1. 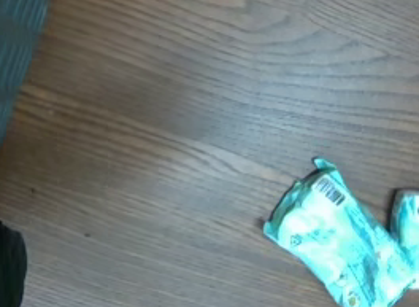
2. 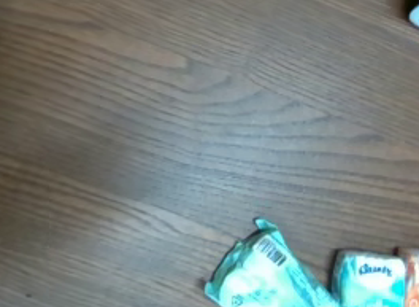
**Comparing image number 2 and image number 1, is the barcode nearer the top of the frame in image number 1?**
Yes

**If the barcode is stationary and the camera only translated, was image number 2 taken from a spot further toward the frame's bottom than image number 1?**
No

